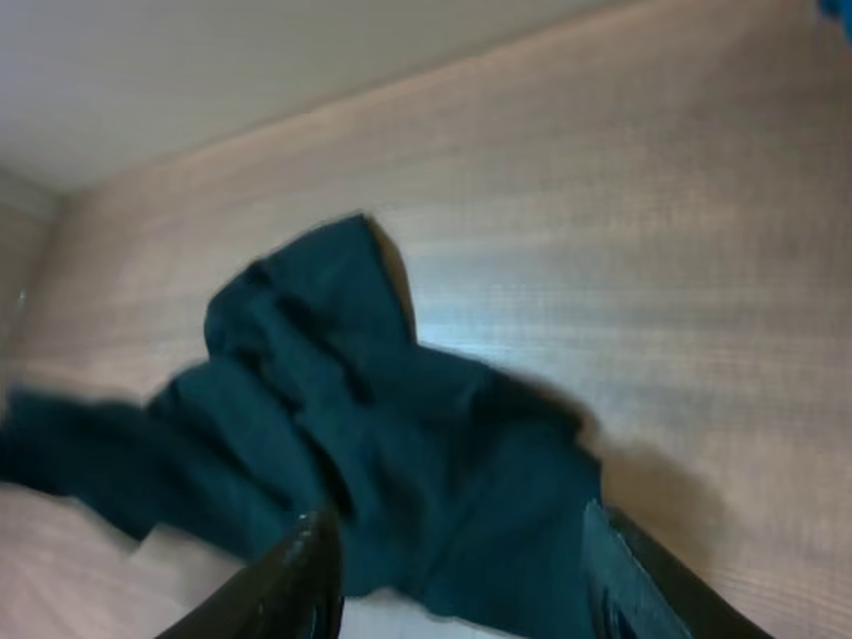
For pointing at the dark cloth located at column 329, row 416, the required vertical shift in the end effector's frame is down.
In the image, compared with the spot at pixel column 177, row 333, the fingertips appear lower.
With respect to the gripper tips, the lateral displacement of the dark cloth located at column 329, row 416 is 10.3 centimeters to the left.
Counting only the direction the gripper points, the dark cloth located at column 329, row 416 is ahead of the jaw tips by 26.1 centimeters.
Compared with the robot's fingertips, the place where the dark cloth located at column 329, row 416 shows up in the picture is higher.
